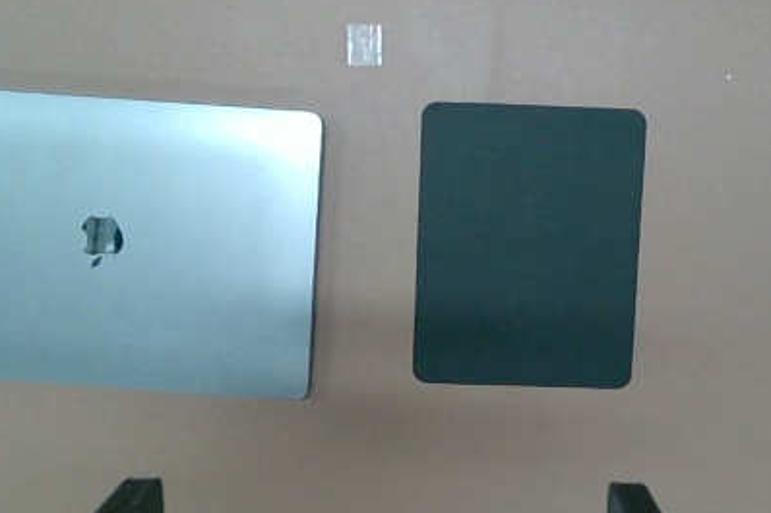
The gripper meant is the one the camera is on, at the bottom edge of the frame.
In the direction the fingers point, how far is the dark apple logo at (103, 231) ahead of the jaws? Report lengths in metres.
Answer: 0.379
